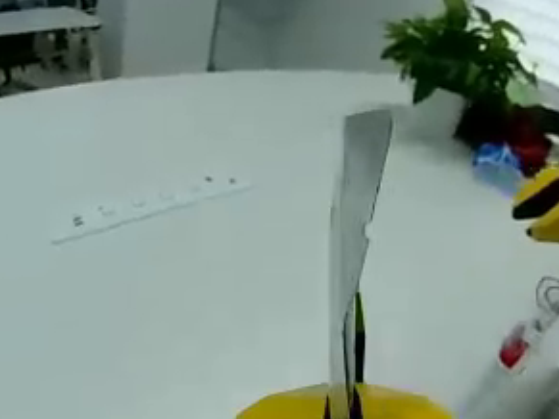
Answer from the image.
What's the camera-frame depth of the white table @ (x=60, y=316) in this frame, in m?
about 0.322 m
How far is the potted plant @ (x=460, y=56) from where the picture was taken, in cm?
about 84.0 cm
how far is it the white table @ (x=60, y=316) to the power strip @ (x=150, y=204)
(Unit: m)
about 0.204 m
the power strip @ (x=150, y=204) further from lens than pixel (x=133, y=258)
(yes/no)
yes
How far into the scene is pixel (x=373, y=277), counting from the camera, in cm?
about 44.0 cm
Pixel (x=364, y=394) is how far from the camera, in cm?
about 9.4 cm
